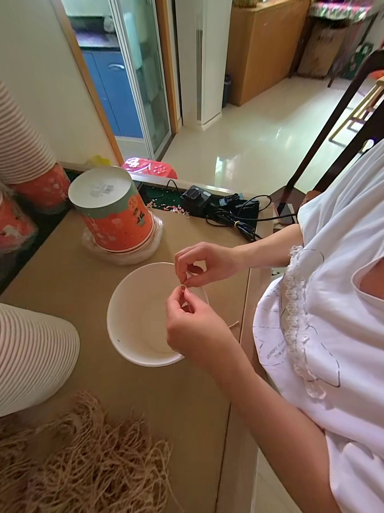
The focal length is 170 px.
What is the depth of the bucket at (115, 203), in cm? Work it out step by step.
Edges: (88, 170), (137, 248)
True size ≈ 22.2 cm
Size in pixels = √((137 - 88)² + (248 - 170)²) = 92 px
Distance = focal length · true size / size in pixels = 170 · 22.2 / 92 = 41.0 cm
